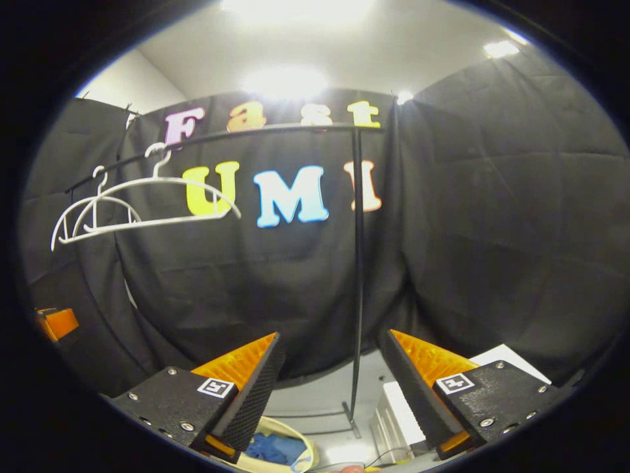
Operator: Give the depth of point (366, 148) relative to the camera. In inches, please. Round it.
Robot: 40 in.
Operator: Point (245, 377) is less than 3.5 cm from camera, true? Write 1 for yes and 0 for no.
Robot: 0
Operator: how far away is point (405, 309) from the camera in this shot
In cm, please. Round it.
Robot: 105 cm.
